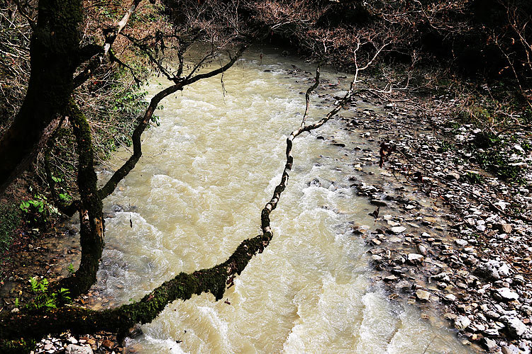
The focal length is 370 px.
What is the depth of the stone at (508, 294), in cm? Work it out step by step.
Edge pixels: (497, 294), (518, 294)
Actual size ≈ 30.4 cm
Size in pixels = 518 − 497 = 21 px
Distance = focal length × actual size ÷ size in pixels = 370 × 30.4 ÷ 21 = 535.6 cm
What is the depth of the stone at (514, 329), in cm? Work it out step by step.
Edge pixels: (505, 328), (527, 328)
Actual size ≈ 28.8 cm
Size in pixels = 527 − 505 = 22 px
Distance = focal length × actual size ÷ size in pixels = 370 × 28.8 ÷ 22 = 484.4 cm
